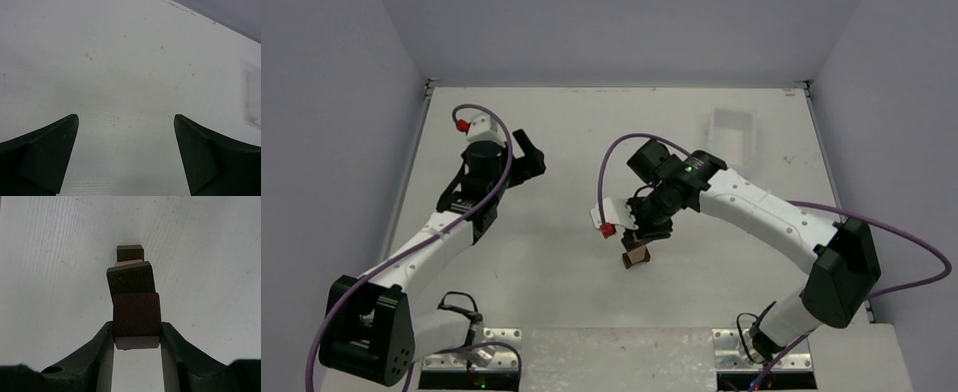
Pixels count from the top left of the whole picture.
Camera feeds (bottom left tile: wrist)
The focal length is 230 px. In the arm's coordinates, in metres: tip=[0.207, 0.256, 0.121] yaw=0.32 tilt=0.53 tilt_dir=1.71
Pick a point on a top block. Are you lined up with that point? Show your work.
Top block: at (136, 313)
Where the gripper would land: (139, 320)
Gap right in the picture ~ -0.003 m
Gap up in the picture ~ 0.009 m
Picture right, in the arm's axes = (cos(yaw), sin(yaw)) = (cos(0.32), sin(0.32)) = (0.949, 0.315)
Picture up, in the arm's axes = (-sin(yaw), cos(yaw)) = (-0.315, 0.949)
Move = gap right * picture right + gap up * picture up = -0.003 * (0.949, 0.315) + 0.009 * (-0.315, 0.949) = (-0.006, 0.008) m
Target = tip + move = (0.207, 0.256) + (-0.006, 0.008) = (0.201, 0.264) m
Distance to move = sqrt((-0.006)**2 + 0.008**2) = 0.010 m
Lined up (within 0.02 m)? 0.010 < 0.02, so yes
